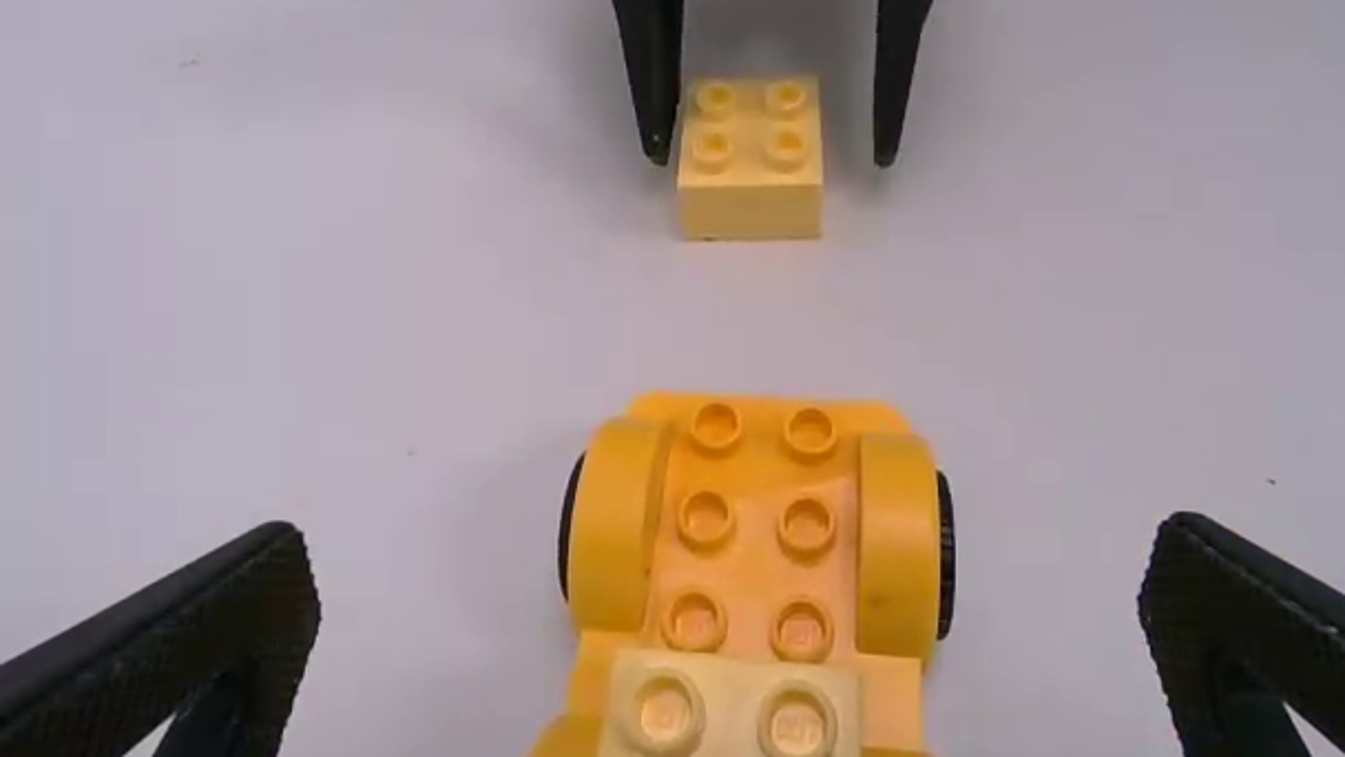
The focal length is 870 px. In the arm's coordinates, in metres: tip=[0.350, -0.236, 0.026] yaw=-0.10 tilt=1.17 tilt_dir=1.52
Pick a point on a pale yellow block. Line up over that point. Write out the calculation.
Pale yellow block: pixel (731, 722)
Spot straight below the gripper: (754, 636)
Offset right in the image ≈ -0.003 m
Offset up in the image ≈ -0.010 m
Image right, in the arm's axes = (cos(yaw), sin(yaw)) = (cos(-0.10), sin(-0.10)) = (0.995, -0.100)
Image up, in the arm's axes = (-sin(yaw), cos(yaw)) = (0.100, 0.995)
Move = offset right × image right + offset up × image up = -0.003 × (0.995, -0.100) + (-0.010) × (0.100, 0.995) = (-0.004, -0.010) m
Target = tip + move = (0.350, -0.236) + (-0.004, -0.010) = (0.346, -0.246) m
Length of the move = √((-0.004)² + (-0.010)²) = 0.011 m
Lined up already (within 0.02 m)? 0.011 < 0.02, so yes
